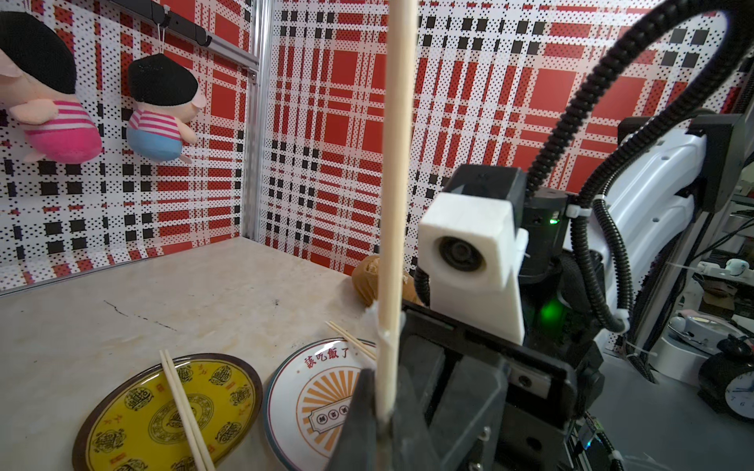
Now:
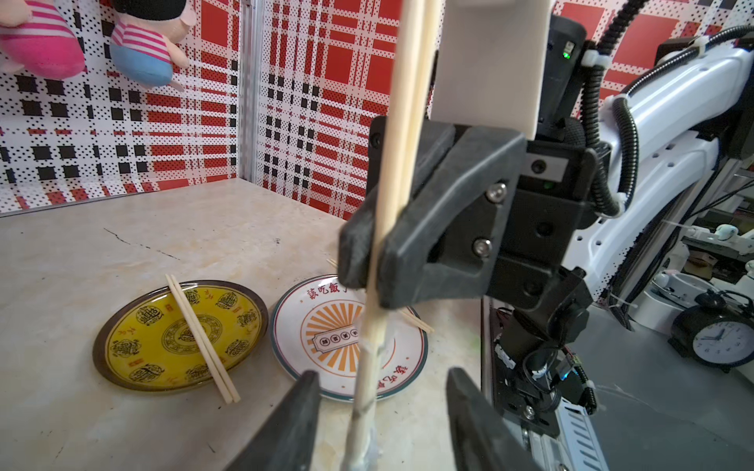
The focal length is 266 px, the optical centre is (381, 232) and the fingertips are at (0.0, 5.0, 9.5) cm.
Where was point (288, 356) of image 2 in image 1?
[282, 441]
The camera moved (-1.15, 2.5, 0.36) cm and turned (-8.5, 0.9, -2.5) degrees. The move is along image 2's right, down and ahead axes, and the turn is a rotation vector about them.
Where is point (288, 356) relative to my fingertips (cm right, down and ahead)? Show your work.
In image 1: (282, 441)
Lens distortion: small, but non-square pixels can throw off triangulation
Depth ≈ 28.6 cm
Right of the camera ≈ -10.0 cm
Down from the camera ≈ 12.5 cm
Offset = (right, down, depth) − fingertips = (-10.0, 12.5, 28.6) − (0.0, 5.0, 9.5) = (-10.0, 7.5, 19.1) cm
If I closed now, would that point be between the fingertips? no
